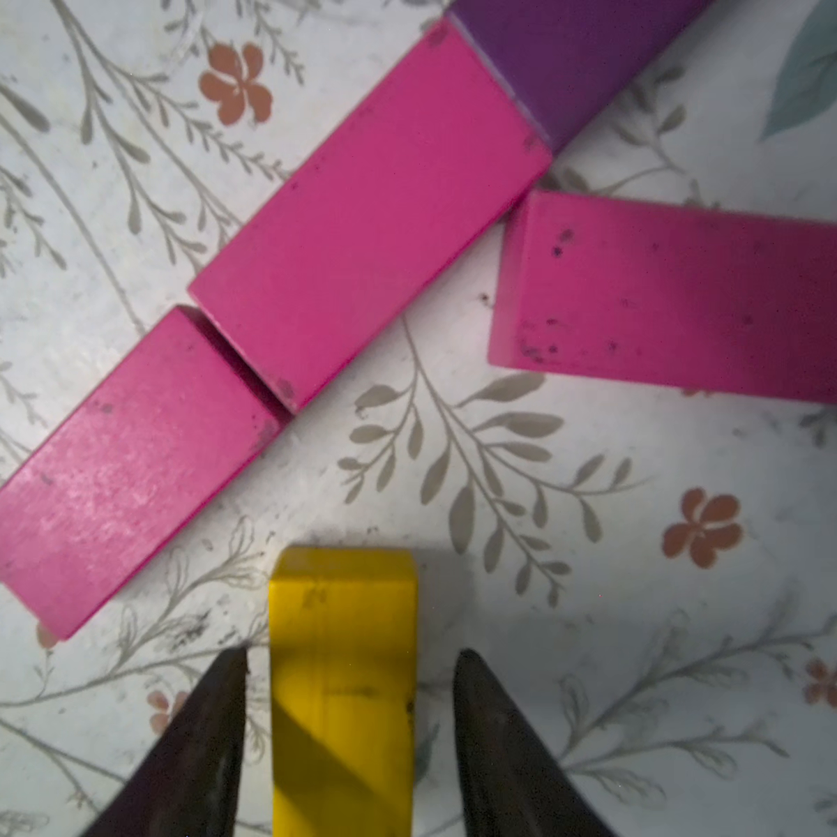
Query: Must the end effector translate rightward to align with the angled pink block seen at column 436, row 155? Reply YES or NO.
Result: YES
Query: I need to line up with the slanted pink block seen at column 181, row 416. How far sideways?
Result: Left 0.032 metres
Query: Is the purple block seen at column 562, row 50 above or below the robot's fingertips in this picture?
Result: Above
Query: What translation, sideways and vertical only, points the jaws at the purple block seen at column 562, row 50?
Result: Right 0.033 metres / up 0.103 metres
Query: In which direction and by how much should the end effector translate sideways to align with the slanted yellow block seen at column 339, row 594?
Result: Left 0.003 metres
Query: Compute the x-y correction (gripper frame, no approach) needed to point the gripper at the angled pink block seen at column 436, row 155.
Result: Right 0.013 metres / up 0.088 metres
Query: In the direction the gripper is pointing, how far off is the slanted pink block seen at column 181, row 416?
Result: About 0.014 metres
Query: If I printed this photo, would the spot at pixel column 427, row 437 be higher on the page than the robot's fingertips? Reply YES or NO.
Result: YES
